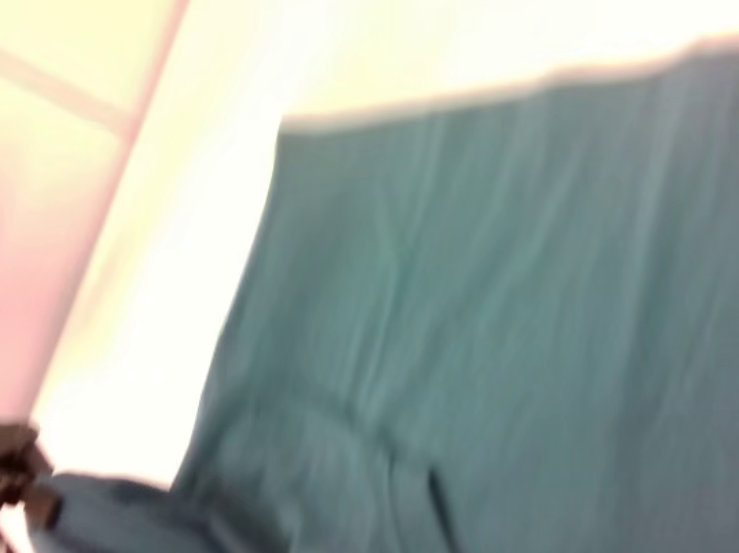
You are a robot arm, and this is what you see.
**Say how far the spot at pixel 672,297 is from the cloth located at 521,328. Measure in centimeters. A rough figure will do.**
7 centimeters

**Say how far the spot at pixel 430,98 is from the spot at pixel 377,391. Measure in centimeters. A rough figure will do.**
19 centimeters

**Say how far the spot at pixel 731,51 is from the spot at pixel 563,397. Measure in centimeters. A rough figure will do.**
16 centimeters

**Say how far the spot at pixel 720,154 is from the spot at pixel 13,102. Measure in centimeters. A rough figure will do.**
75 centimeters

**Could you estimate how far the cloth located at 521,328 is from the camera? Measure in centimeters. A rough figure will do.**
39 centimeters

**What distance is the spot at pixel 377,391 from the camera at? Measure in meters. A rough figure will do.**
0.46 meters

